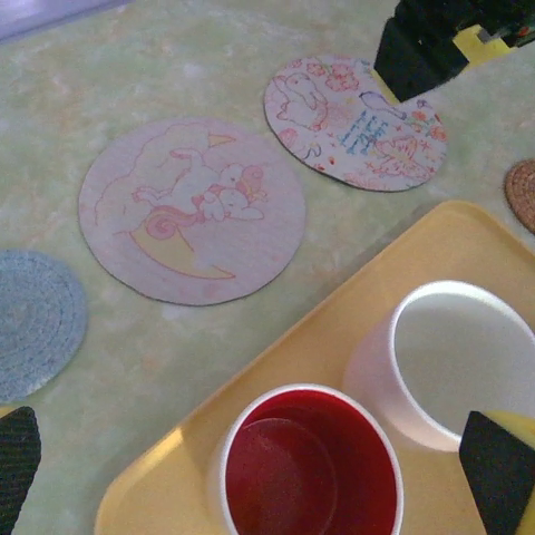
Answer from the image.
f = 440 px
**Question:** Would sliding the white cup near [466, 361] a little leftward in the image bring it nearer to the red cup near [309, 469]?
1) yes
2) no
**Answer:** 1

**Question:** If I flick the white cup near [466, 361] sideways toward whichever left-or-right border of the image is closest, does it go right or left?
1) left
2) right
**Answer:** 2

